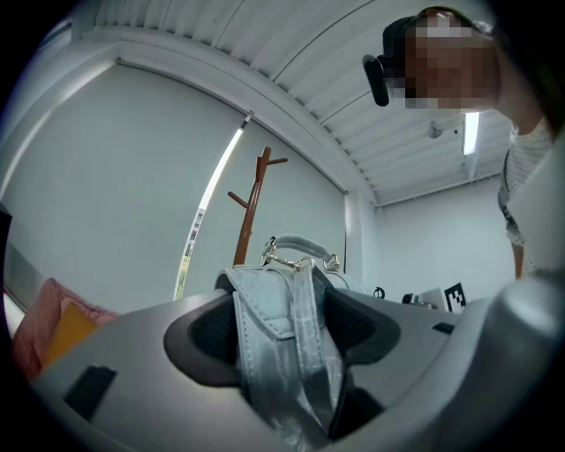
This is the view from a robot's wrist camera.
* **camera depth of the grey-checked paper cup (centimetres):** not in frame
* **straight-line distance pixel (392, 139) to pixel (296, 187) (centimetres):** 157.5
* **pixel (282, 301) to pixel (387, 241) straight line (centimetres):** 298.6
